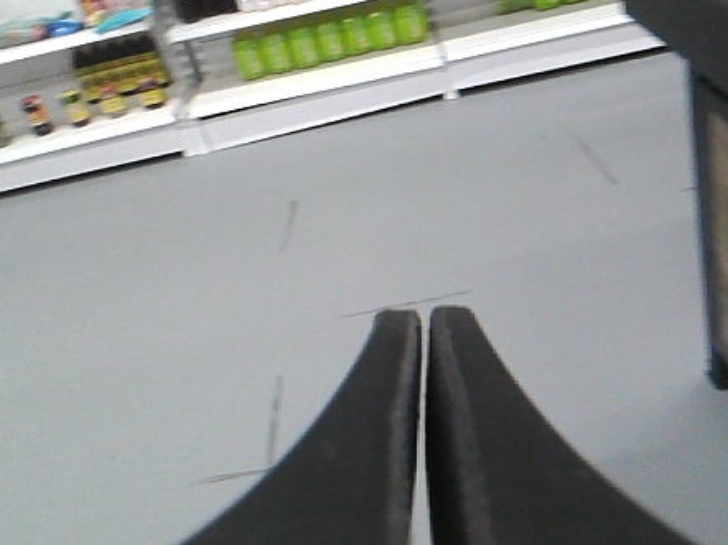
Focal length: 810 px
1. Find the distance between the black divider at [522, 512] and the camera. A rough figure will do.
0.07 meters
